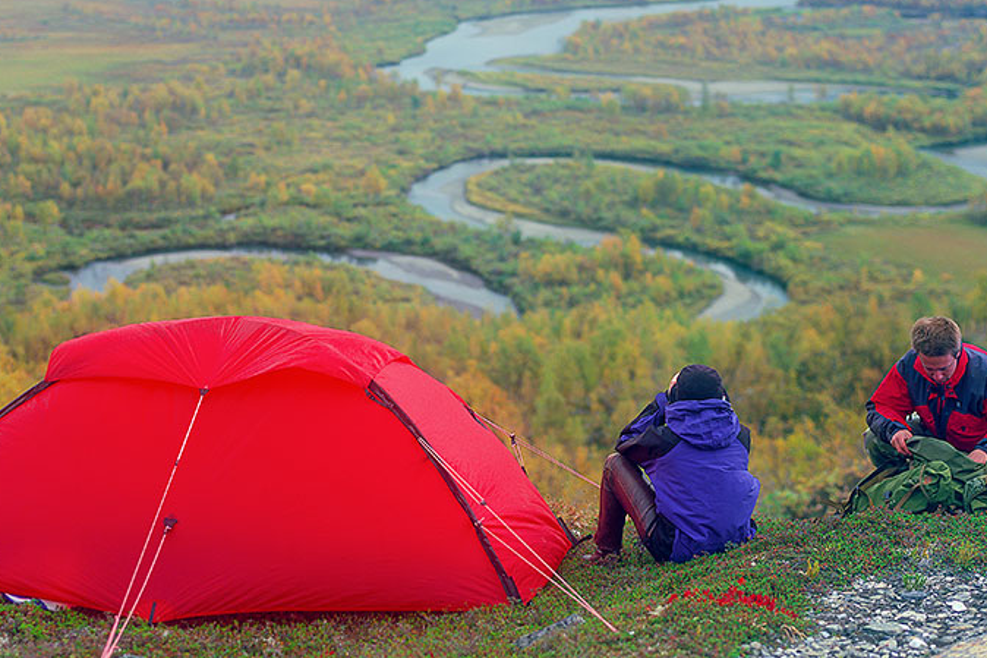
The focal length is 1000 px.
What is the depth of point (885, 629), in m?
5.902
